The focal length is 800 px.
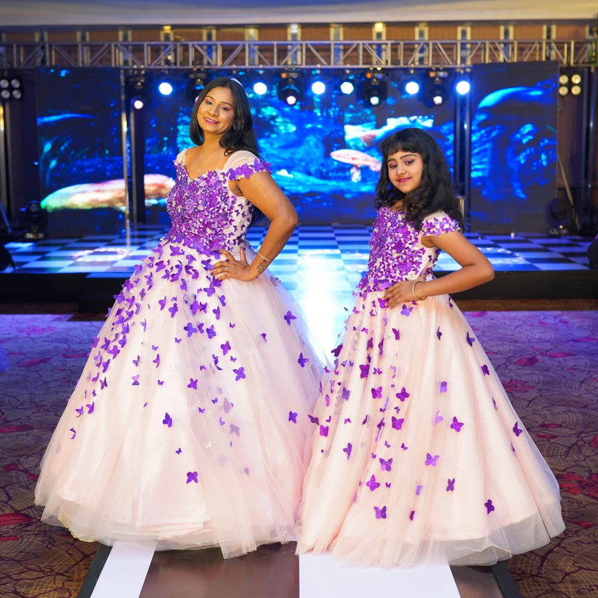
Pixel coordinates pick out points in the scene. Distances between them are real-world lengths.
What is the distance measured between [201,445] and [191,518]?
205 millimetres

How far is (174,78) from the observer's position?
11992mm

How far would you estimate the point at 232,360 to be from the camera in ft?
8.04

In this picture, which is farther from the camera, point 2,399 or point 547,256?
point 547,256

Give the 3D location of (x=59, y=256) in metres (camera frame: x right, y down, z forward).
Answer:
(-2.60, -0.46, 8.71)

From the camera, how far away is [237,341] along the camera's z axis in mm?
2490

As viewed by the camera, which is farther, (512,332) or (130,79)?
(130,79)

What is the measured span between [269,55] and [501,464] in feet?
35.1

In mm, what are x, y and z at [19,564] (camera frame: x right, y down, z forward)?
(-851, 809, 2443)

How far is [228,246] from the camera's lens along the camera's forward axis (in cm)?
261

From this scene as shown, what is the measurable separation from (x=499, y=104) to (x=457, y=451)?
9202 mm

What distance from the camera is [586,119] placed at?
38.1 feet

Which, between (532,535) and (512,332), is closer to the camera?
(532,535)

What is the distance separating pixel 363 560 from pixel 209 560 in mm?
444

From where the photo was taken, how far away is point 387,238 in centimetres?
238

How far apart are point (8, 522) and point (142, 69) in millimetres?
9160

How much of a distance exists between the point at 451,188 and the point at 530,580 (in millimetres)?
1170

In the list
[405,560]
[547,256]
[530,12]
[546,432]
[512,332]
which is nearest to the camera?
[405,560]

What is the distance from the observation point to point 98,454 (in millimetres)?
2383

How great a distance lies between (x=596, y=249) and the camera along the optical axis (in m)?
7.39

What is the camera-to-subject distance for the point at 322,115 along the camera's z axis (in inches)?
475

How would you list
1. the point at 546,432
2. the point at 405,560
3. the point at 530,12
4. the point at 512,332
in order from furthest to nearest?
the point at 530,12 > the point at 512,332 > the point at 546,432 > the point at 405,560

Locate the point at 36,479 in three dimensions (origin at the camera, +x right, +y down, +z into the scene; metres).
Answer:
(-1.02, 0.70, 3.12)
